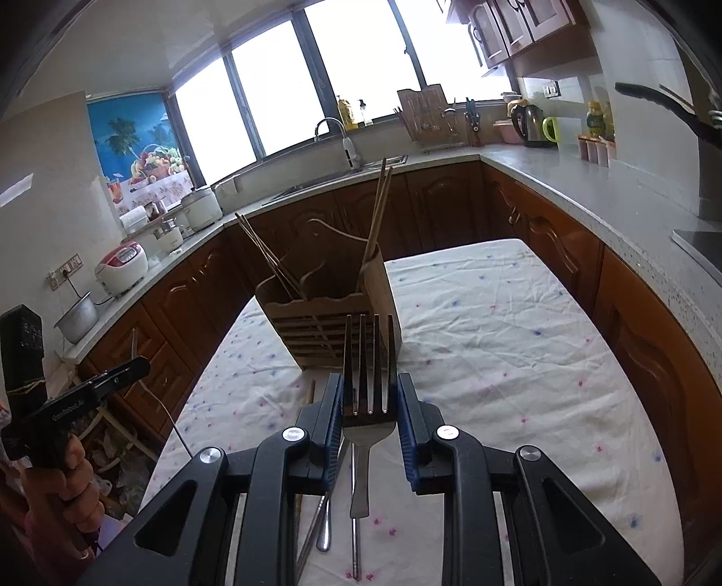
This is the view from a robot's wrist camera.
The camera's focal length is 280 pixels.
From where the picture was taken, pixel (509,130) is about 1.1 m away.
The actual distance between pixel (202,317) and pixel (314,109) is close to 1.6 m.
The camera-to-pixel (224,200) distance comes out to 1.9 m.
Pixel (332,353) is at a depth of 0.3 m.
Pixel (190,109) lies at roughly 1.6 m from the camera.
